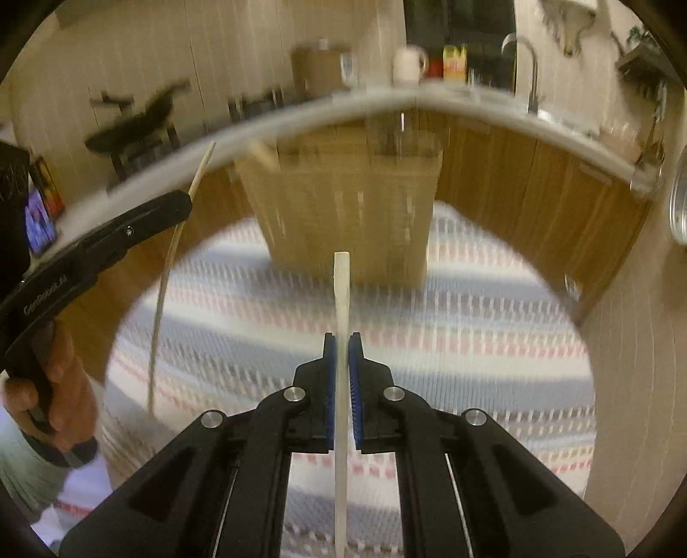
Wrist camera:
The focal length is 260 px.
i need the depth for the point at (544, 143)
[cm] Just the number.
=> 60.7
Based on this photo, what's the distance between the point at (456, 381) and the point at (464, 342) (cm)? Just the number.
=> 4.2
Camera-wise, the point at (456, 381) or the point at (533, 261), which is closer?
=> point at (456, 381)
Need the closer of the point at (361, 229) and the point at (400, 122) to the camera.
=> point at (361, 229)
Of the two, the point at (482, 83) and the point at (464, 342), which one is farther back?
=> point at (482, 83)
